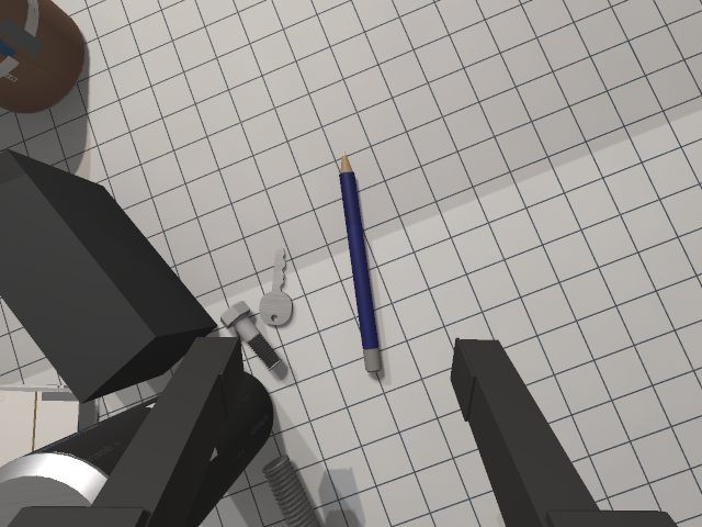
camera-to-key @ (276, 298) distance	9.2 inches.
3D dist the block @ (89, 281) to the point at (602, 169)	10.7 inches.
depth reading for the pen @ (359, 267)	8.9 inches.
